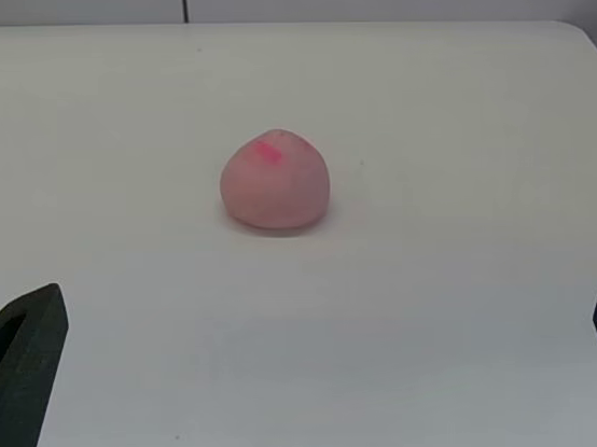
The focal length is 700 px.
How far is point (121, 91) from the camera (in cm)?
56.7
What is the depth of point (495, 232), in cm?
41.9
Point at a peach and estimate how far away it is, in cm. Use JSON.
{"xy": [275, 179], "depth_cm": 39.4}
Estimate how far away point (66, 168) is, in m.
0.484
